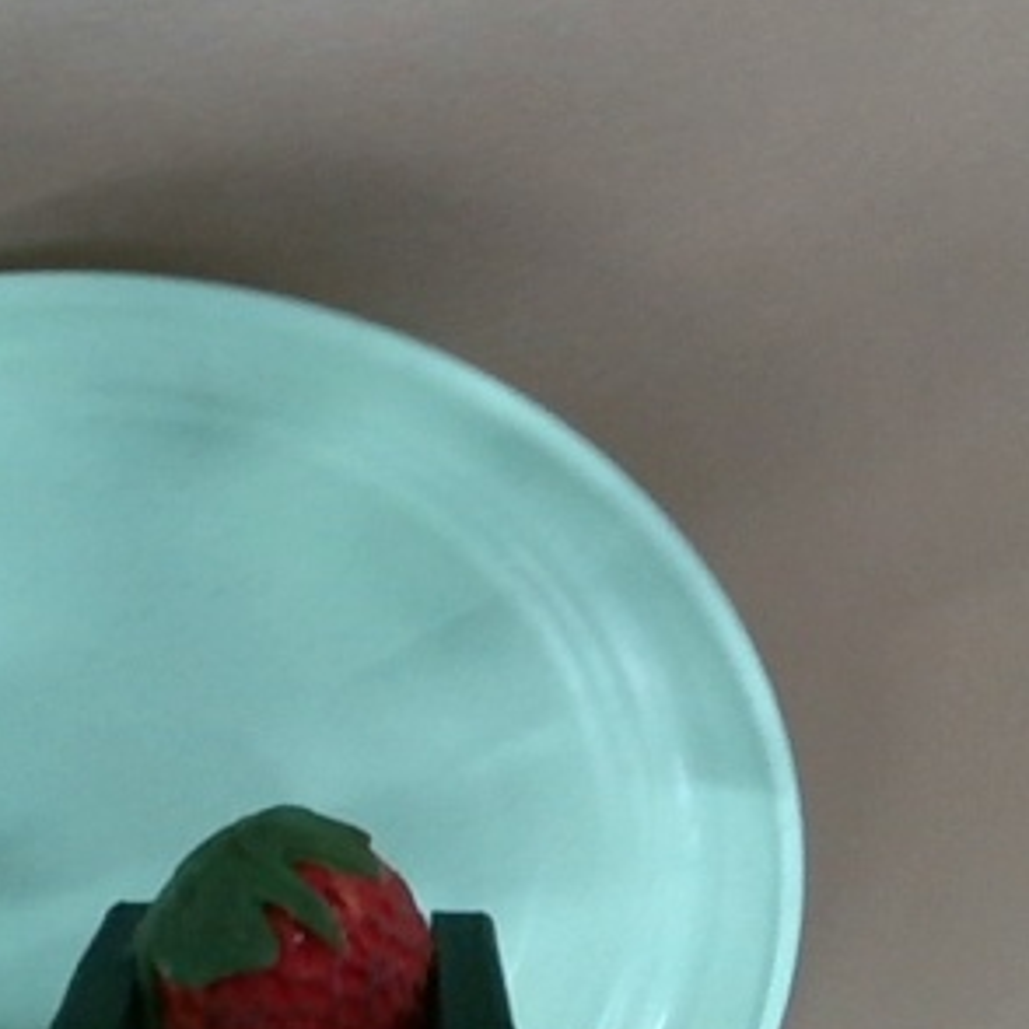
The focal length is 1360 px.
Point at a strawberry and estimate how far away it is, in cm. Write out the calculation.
Pixel: (288, 992)
Opposite edges: (144, 987), (431, 992)
Size in the image = √((431 - 144)² + (992 - 987)²) = 287 px
Real size ≈ 2.9 cm
Distance = focal length · real size / size in the image = 1360 · 2.9 / 287 = 13.7 cm
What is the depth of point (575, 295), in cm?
18.5
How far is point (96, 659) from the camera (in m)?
0.180
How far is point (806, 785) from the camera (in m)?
0.220
